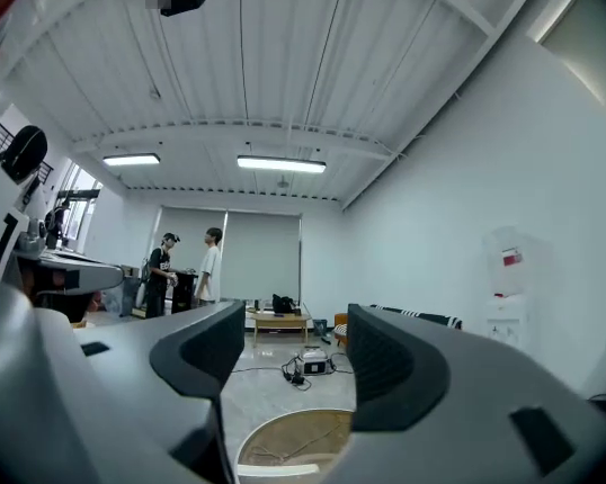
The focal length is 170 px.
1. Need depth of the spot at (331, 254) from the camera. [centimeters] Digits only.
346.2
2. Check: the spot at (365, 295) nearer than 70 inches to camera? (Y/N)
N
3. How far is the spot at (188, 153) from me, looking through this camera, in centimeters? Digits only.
207.6
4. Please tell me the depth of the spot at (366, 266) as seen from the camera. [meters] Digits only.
2.838
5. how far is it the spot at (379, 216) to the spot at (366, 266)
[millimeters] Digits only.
868
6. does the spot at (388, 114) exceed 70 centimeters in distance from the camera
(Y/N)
Y
